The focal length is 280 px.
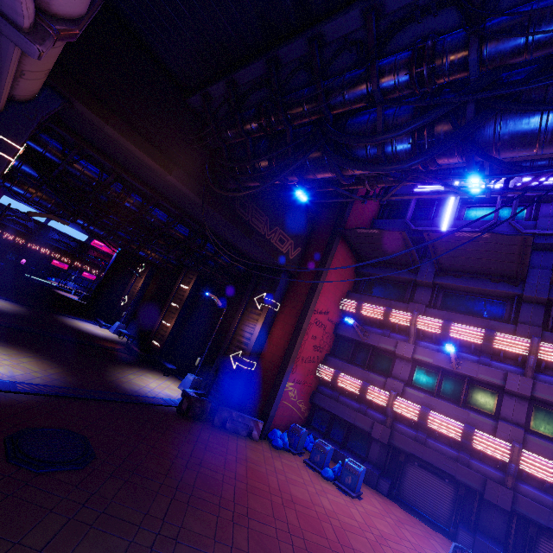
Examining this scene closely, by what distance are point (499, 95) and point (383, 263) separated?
13.6m

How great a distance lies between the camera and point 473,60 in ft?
17.8

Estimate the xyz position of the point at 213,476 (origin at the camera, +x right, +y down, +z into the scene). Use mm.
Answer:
(-2115, 6754, 9336)

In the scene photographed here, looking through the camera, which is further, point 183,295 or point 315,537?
point 183,295

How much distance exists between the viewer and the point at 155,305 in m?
26.4

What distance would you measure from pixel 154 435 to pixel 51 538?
5370mm

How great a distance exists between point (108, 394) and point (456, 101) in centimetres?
1552

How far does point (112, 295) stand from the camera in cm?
3344

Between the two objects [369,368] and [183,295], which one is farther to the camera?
[183,295]

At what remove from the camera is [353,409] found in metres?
16.5

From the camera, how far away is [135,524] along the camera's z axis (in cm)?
620

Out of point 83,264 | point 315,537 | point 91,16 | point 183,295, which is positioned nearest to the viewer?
point 91,16

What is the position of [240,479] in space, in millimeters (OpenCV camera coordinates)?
(-1273, 7221, 9812)

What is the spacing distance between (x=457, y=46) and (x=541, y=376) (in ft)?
46.9

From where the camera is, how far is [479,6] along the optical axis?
500 centimetres

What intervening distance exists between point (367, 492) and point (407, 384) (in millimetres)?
5750

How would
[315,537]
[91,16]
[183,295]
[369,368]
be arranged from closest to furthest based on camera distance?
[91,16] → [315,537] → [369,368] → [183,295]

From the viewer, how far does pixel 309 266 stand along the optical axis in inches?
695

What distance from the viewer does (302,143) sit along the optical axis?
9016 mm

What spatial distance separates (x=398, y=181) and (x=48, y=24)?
13087 mm

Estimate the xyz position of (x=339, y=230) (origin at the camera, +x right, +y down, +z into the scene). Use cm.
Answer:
(387, -286, 1708)

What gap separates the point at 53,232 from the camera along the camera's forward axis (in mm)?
37188
